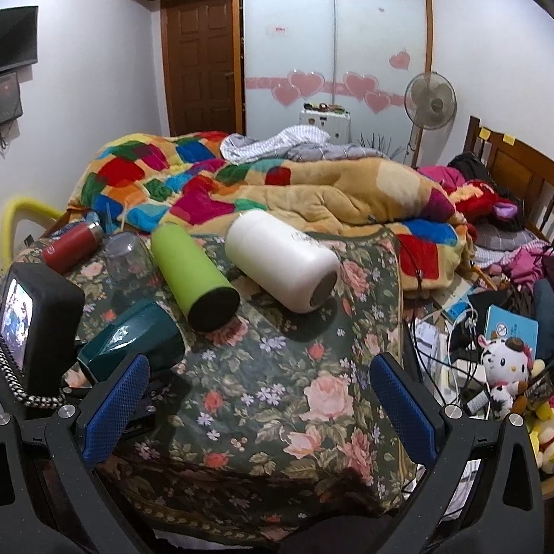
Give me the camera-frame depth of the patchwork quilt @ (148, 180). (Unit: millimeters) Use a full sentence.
The patchwork quilt @ (148, 180) sits 783mm from the camera.
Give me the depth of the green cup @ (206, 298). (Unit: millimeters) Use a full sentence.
The green cup @ (206, 298) sits 268mm from the camera.
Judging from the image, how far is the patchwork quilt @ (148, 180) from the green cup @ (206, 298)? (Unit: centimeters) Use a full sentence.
The Euclidean distance from the patchwork quilt @ (148, 180) to the green cup @ (206, 298) measures 70.1cm.
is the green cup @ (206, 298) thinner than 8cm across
yes
